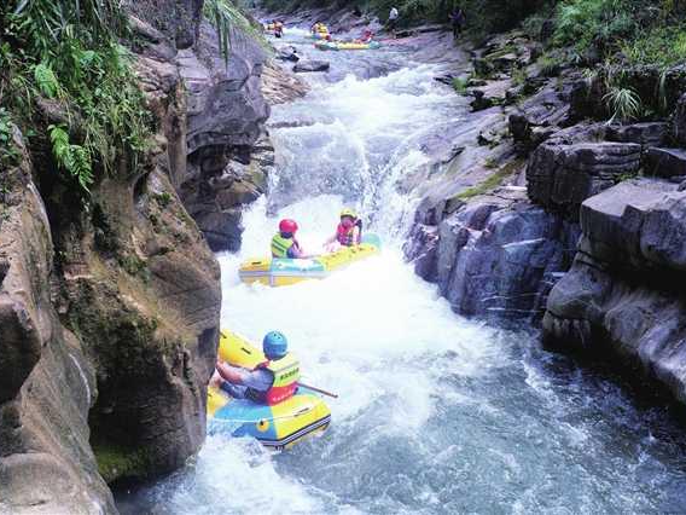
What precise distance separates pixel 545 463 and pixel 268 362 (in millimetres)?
2629

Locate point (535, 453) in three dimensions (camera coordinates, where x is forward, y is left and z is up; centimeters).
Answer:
(615, -174, -178)

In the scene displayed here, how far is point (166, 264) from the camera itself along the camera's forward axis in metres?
4.99

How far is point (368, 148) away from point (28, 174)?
34.7ft

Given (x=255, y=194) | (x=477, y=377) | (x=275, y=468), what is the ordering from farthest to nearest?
(x=255, y=194) → (x=477, y=377) → (x=275, y=468)

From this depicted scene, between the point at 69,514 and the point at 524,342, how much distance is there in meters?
6.38

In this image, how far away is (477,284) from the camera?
29.2 ft

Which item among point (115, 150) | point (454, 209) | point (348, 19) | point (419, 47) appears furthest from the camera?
point (348, 19)

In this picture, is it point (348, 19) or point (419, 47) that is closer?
point (419, 47)

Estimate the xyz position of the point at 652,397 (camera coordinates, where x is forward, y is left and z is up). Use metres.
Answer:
(6.75, -3.07, -1.38)

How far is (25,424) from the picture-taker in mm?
2898

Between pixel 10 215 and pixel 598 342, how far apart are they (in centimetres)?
621

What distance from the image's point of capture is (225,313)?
9.23 meters

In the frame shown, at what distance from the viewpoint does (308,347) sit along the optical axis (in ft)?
27.0

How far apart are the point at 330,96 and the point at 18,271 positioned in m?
15.0

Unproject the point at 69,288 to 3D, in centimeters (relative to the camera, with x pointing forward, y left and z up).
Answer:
(415, 169, -19)

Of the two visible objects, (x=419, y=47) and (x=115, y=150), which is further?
(x=419, y=47)

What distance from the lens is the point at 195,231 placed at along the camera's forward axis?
18.2 ft

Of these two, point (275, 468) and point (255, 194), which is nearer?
point (275, 468)

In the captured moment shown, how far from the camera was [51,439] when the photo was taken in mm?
3078

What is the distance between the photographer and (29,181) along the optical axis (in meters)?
3.49

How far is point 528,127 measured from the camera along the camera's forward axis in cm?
1022

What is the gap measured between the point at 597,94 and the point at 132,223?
22.6 feet
